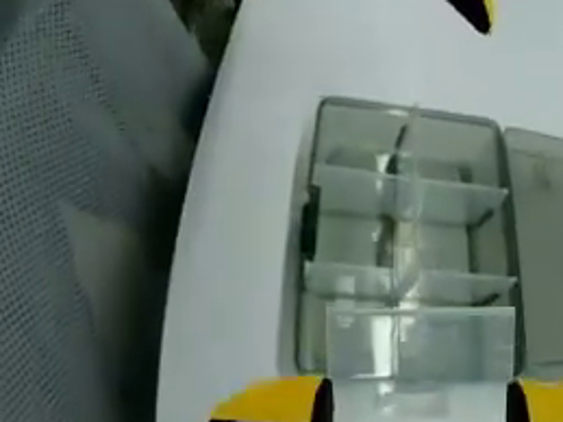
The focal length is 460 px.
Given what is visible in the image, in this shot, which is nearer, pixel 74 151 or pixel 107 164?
pixel 74 151

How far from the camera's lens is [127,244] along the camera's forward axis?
0.280m

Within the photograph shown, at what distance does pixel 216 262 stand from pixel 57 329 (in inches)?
4.13

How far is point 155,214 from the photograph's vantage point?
0.304 m

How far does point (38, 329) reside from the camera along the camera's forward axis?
207mm

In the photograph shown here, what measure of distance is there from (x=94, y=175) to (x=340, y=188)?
149 mm

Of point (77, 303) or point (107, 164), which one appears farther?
point (107, 164)

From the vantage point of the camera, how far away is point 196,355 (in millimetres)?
254

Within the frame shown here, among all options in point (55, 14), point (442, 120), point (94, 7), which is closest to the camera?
point (55, 14)

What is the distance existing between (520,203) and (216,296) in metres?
0.194

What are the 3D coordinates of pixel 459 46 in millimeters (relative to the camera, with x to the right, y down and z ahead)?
(145, -139, 348)

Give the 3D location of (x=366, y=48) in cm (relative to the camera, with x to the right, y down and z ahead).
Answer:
(6.3, -12.9, 34.5)

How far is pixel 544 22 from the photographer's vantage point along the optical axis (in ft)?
1.201

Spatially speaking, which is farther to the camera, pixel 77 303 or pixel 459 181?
pixel 459 181

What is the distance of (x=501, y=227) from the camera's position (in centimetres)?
24.5

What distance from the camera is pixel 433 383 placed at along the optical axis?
205 millimetres

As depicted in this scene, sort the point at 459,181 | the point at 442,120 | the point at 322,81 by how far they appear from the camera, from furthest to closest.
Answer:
the point at 322,81 > the point at 459,181 > the point at 442,120

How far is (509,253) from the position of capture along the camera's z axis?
0.231 m

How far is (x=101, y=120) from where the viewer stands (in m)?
0.268

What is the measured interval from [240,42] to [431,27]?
6.41 inches

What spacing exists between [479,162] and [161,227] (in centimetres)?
21.7

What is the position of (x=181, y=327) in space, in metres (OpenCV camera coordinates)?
(-0.061, 0.067, 0.261)

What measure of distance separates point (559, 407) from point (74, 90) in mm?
269
